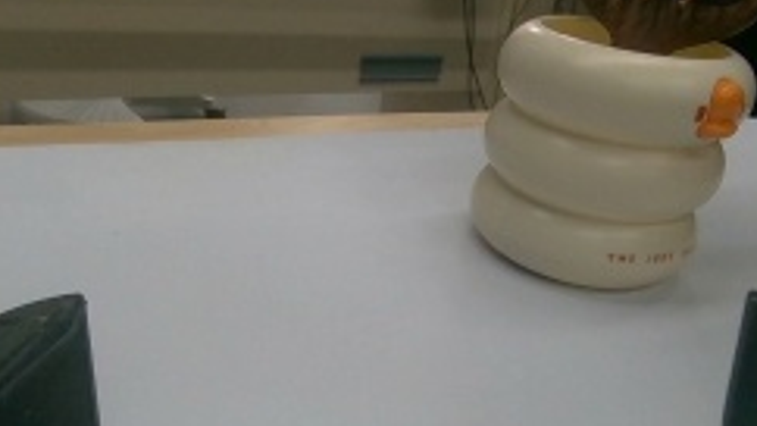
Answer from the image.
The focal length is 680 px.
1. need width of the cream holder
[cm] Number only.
9.8
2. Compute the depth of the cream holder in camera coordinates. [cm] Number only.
25.8
